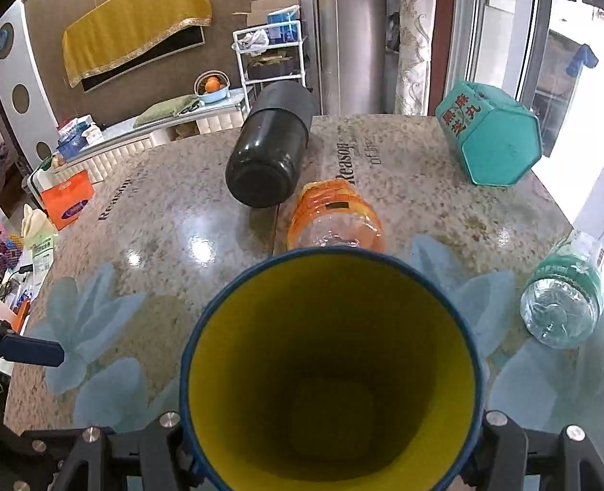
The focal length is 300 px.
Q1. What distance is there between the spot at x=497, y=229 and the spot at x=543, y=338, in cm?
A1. roughly 11.9 cm

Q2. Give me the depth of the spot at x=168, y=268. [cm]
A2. roughly 25.4 cm

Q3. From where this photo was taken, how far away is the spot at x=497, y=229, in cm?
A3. roughly 23.8 cm

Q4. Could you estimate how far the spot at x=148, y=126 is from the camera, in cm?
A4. roughly 153.7 cm

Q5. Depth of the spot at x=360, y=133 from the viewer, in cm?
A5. roughly 37.6 cm

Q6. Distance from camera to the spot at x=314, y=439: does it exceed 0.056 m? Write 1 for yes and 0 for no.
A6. 1

